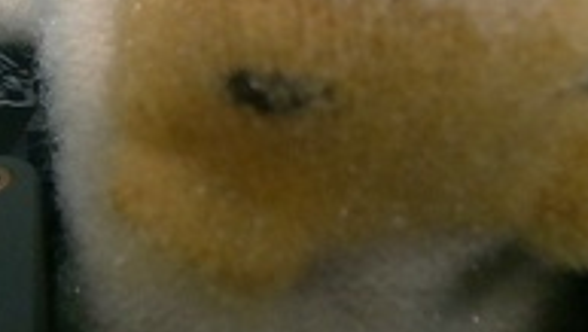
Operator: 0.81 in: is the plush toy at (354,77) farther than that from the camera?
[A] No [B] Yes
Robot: B
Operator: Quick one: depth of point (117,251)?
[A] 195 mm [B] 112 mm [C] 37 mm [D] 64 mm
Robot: D
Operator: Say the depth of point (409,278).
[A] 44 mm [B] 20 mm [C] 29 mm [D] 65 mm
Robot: D
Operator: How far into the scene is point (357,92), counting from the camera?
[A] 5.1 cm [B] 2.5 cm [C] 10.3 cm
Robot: A
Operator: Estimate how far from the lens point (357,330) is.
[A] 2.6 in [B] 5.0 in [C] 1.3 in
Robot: A
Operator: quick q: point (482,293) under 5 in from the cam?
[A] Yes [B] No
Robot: A
